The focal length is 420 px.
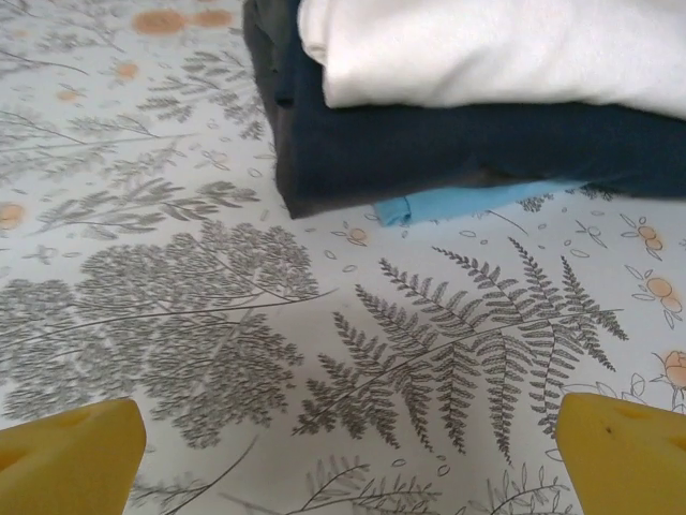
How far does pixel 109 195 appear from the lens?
219 millimetres

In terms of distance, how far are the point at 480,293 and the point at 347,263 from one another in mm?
66

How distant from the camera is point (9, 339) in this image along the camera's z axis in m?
0.171

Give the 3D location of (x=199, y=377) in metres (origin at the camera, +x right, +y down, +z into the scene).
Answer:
(-0.059, 0.048, 0.168)

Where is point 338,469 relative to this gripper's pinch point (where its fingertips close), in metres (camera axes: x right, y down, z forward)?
(-0.004, 0.042, 0.060)

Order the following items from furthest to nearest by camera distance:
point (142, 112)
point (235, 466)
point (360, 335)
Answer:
point (142, 112) → point (360, 335) → point (235, 466)

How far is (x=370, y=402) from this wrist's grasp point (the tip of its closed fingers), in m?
0.078

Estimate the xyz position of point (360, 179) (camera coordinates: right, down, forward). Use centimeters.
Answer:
(0.7, -3.5, 19.2)

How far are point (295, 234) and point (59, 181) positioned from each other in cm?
13.1

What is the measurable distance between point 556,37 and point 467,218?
3.72 inches

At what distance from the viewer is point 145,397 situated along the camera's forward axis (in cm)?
16.2

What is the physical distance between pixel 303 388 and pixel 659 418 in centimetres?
12.1

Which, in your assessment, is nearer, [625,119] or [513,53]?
[513,53]

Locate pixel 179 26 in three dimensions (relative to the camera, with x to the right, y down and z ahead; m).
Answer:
(-0.129, -0.178, 0.320)

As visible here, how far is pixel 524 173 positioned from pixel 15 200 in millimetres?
258

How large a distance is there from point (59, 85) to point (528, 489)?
34.1 centimetres

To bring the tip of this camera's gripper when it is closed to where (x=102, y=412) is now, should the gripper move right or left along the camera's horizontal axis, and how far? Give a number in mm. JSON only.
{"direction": "left", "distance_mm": 50}

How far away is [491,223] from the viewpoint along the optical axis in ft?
0.748

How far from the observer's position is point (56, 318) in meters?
0.178

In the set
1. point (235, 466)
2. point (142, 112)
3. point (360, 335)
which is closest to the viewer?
point (235, 466)

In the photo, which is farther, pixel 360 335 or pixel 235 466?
pixel 360 335

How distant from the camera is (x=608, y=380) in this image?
0.181 metres

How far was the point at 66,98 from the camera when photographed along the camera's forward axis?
0.261 metres

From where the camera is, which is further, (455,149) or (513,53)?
(455,149)

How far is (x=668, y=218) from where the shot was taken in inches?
9.51

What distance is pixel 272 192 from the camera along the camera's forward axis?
0.229 metres

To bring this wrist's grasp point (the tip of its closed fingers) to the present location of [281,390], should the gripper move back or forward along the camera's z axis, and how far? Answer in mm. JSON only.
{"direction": "forward", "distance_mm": 75}
